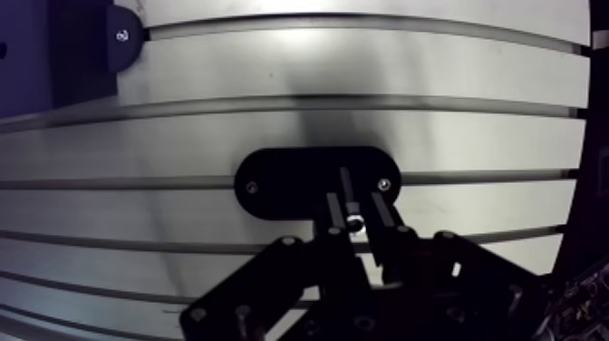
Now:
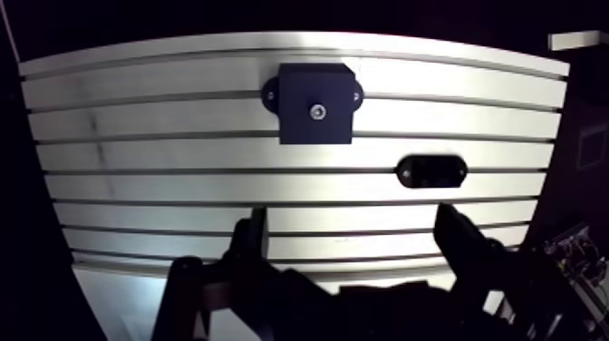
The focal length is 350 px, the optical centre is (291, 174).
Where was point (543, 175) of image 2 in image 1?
[573, 183]
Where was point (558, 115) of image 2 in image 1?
[586, 62]
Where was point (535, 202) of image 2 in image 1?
[558, 239]
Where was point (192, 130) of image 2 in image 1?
out of view
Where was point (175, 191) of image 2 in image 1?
out of view
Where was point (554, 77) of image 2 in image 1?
out of view
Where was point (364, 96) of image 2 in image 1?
[157, 39]
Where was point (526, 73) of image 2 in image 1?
out of view
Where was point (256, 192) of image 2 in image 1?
[40, 220]
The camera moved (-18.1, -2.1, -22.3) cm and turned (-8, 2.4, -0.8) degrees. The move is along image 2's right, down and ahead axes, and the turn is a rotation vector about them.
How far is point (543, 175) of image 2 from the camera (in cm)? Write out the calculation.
In image 1: (573, 183)
Lens distortion: too large to triangulate
Depth by eye ≈ 45.1 cm
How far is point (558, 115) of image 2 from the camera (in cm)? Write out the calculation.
In image 1: (586, 62)
Lens distortion: too large to triangulate
Depth by eye ≈ 40.5 cm
